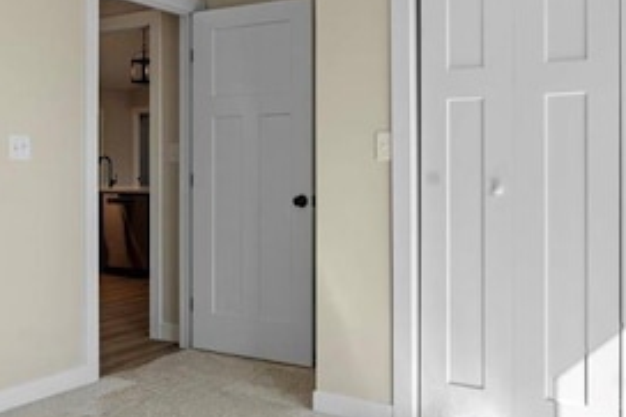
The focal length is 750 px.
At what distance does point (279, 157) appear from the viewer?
4.46 m

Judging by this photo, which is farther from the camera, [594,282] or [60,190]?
[60,190]

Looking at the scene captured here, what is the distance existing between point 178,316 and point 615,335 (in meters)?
2.84

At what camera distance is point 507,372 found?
3208mm

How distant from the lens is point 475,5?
10.5ft

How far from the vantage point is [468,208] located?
10.7 feet

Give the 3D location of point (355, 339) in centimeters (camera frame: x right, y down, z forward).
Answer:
(19, 60, 351)

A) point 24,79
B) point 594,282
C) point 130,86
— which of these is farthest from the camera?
point 130,86

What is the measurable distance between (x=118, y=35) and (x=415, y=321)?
5671mm

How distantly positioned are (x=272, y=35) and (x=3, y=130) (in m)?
1.71

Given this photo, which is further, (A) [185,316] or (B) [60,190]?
(A) [185,316]

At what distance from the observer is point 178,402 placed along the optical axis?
12.1 feet

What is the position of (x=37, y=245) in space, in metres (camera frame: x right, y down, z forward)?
(-1.39, 0.18, 3.69)

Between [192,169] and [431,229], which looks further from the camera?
[192,169]

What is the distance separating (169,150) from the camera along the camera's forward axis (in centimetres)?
492

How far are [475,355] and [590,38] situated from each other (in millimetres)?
1377

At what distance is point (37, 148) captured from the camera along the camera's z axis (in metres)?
3.67

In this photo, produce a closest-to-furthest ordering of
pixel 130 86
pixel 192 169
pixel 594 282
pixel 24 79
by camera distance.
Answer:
pixel 594 282, pixel 24 79, pixel 192 169, pixel 130 86

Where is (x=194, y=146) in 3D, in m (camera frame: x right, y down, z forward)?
(-0.77, -0.40, 4.77)

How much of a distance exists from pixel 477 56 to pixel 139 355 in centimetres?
273

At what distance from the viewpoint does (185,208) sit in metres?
4.82

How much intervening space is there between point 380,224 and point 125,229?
202 inches

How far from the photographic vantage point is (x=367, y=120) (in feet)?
11.2
